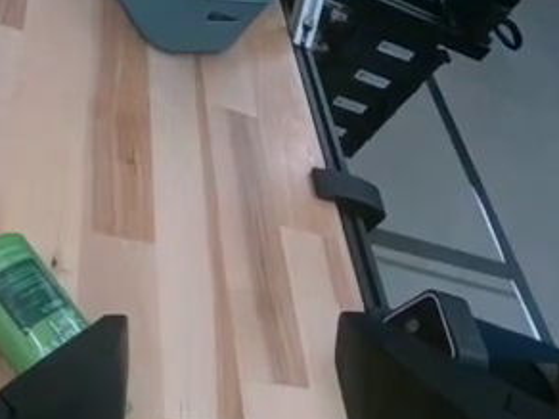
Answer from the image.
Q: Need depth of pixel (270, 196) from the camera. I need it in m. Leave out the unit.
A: 0.423
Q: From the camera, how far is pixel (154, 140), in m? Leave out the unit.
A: 0.397
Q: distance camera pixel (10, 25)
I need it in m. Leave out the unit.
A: 0.392
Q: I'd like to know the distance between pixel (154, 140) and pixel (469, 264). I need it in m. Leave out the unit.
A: 1.779
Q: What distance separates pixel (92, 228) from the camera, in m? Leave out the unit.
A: 0.328
